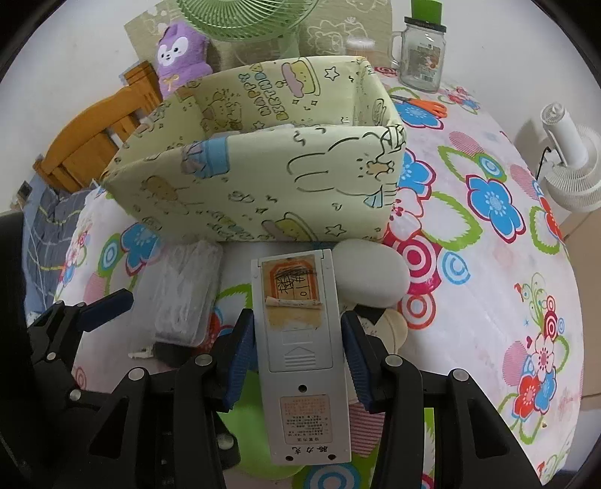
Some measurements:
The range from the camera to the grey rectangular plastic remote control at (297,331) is 0.107 meters.
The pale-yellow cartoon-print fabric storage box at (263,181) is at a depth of 0.112 meters.
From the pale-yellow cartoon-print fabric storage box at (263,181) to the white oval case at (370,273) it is 0.083 meters.
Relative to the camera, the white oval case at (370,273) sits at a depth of 0.138 meters.
